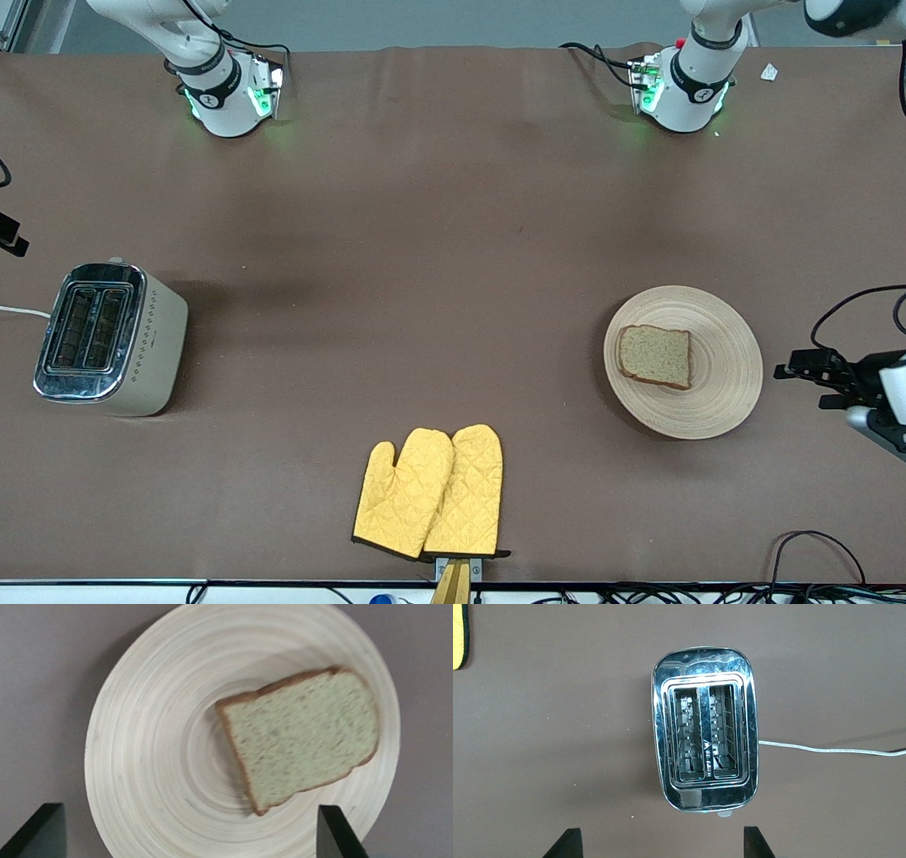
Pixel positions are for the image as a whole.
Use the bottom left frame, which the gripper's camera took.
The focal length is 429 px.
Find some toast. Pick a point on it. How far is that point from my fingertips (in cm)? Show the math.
Where the fingertips would meet: pixel (191, 830), depth ≈ 16.4 cm
Toast: pixel (303, 736), depth ≈ 39.9 cm
Forward = object depth - fingertip depth = 39.9 - 16.4 = 23.5 cm
Right of the fingertips ≈ 9.0 cm
Down from the fingertips ≈ 0.1 cm
Total distance = √(forward² + right² + down²) = √(23.5² + 9.0² + 0.1²) = 25.2 cm
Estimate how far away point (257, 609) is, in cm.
37.6
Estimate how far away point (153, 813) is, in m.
0.379
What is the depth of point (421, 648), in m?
0.474
